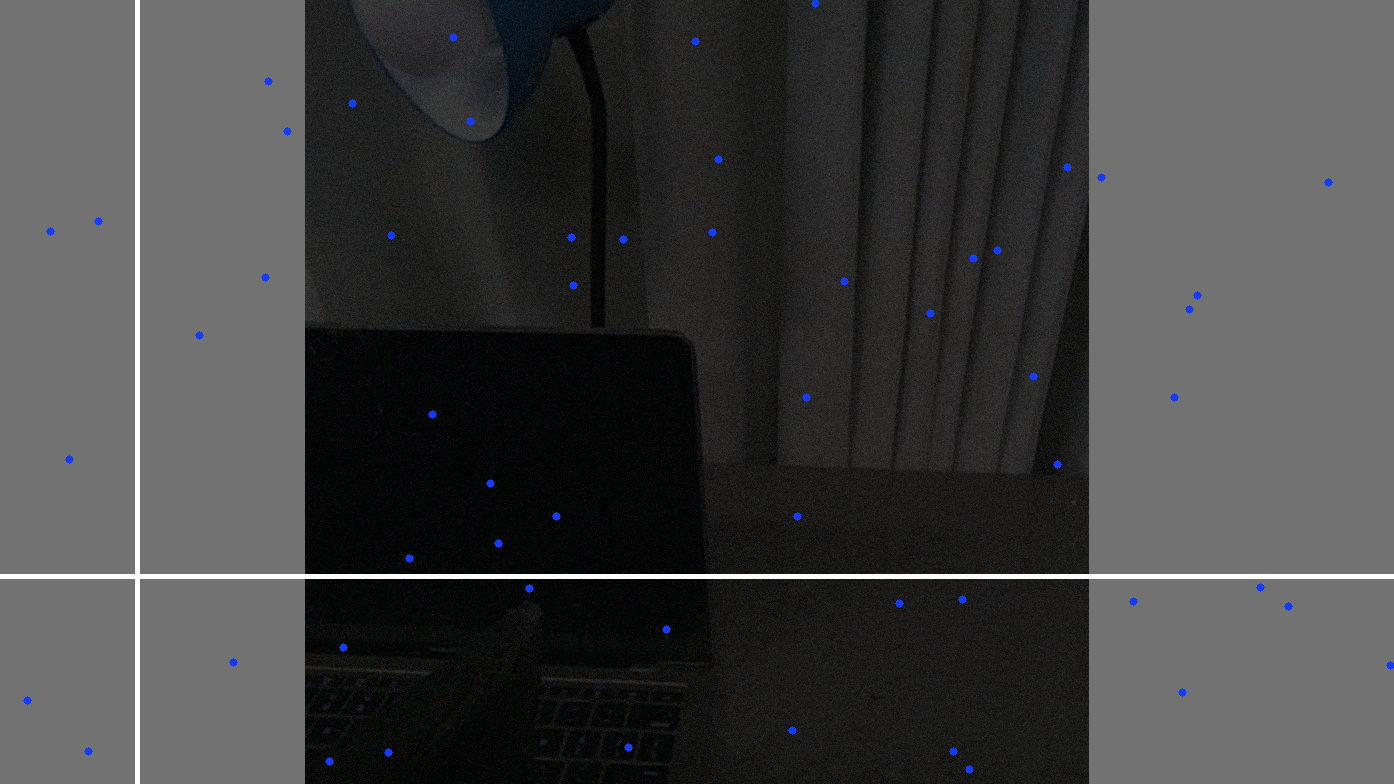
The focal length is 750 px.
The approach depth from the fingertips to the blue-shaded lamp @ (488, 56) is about 327 millimetres.
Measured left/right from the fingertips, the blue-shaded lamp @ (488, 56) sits 150 millimetres to the left.
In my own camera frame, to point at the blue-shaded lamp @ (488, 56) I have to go up.
